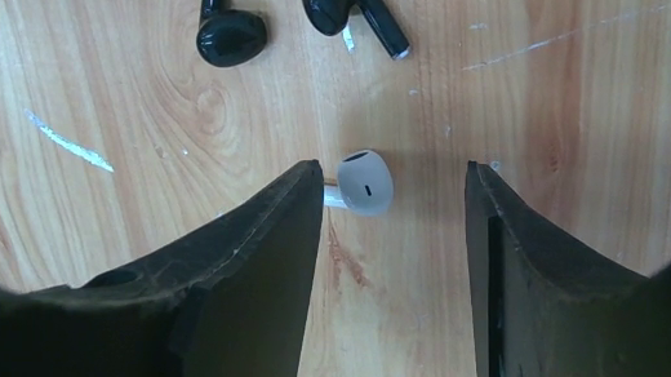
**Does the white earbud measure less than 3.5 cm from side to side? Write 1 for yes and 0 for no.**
1

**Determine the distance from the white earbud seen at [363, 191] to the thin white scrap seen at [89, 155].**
9.6 cm

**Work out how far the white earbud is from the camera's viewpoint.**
16.3 cm

